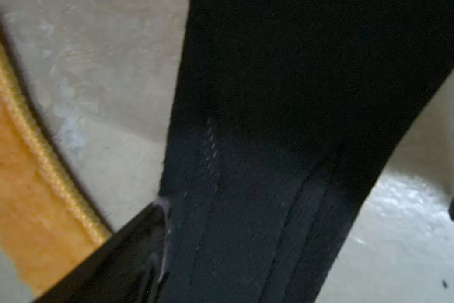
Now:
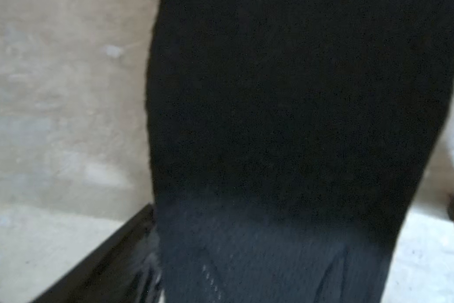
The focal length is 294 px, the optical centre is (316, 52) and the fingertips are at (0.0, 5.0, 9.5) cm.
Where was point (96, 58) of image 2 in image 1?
out of view
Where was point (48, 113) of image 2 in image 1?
[136, 13]
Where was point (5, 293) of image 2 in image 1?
[88, 173]
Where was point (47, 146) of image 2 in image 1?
[132, 43]
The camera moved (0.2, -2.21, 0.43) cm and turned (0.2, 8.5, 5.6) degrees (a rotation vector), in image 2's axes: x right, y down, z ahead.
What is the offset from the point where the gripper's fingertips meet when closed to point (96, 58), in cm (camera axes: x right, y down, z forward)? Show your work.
In image 1: out of view, so can't triangulate
Estimated depth: about 8.2 cm
Right of the camera = (x - centre x) * depth / focal length = (96 - 316) * 8.2 / 294 = -6.1 cm
Down from the camera = (y - centre y) * depth / focal length = (58 - 52) * 8.2 / 294 = 0.2 cm
Offset = (right, down, depth) - fingertips = (-6.1, 0.2, 8.2) - (0.0, 5.0, 9.5) = (-6.1, -4.8, -1.3) cm
Would closing now pinch that exact spot? no
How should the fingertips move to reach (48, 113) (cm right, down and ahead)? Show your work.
In image 1: (136, 13)
Lens distortion: small, but non-square pixels can throw off triangulation
Estimated depth: about 8.6 cm
Right of the camera = (x - centre x) * depth / focal length = (48 - 316) * 8.6 / 294 = -7.8 cm
Down from the camera = (y - centre y) * depth / focal length = (113 - 52) * 8.6 / 294 = 1.8 cm
Offset = (right, down, depth) - fingertips = (-7.8, 1.8, 8.6) - (0.0, 5.0, 9.5) = (-7.8, -3.2, -0.9) cm
Would closing now pinch that exact spot? no
